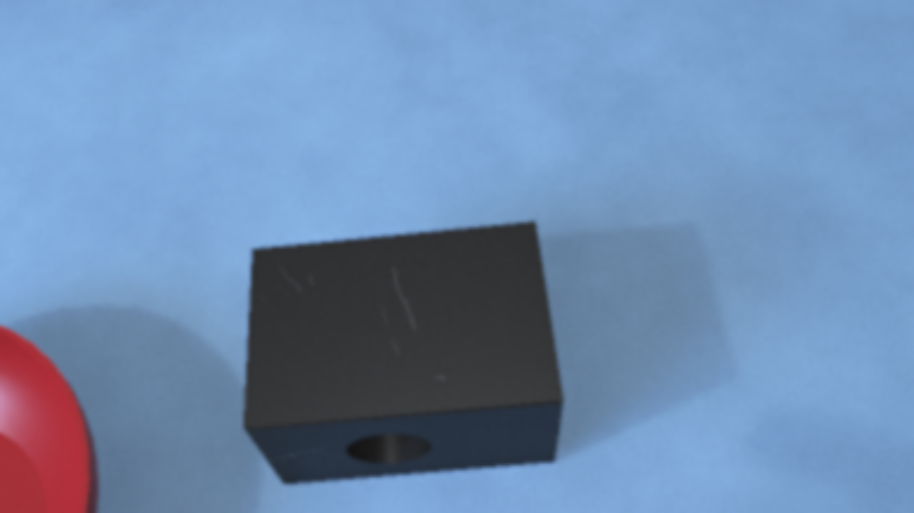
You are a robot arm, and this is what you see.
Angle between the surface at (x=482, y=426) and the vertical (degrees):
0°
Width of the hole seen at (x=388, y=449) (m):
0.019 m
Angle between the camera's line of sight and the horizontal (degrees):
59°
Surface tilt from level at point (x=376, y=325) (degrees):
0°
